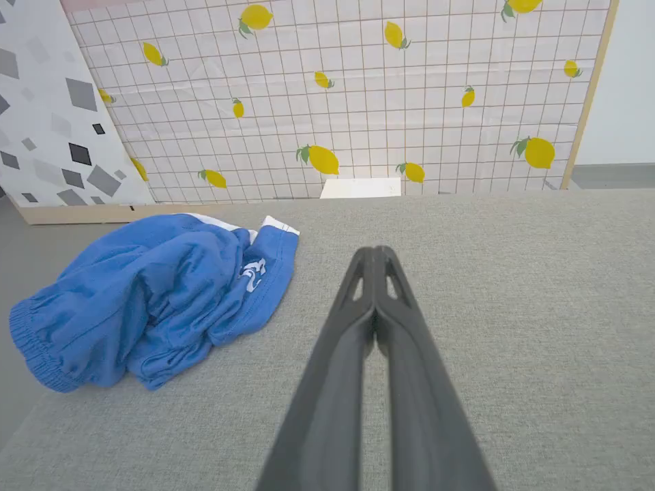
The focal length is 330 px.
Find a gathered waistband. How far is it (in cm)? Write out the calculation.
Position in the image: (38, 344)
Edge pixels: (13, 308), (66, 391)
Span in pixels = √((66 − 13)² + (391 − 308)²) = 98 px
Physical span ≈ 7.1 cm
Depth = focal length × physical span ÷ span in pixels = 330 × 7.1 ÷ 98 = 23.9 cm
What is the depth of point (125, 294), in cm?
21.3
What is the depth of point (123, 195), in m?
1.063
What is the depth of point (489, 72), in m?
0.777
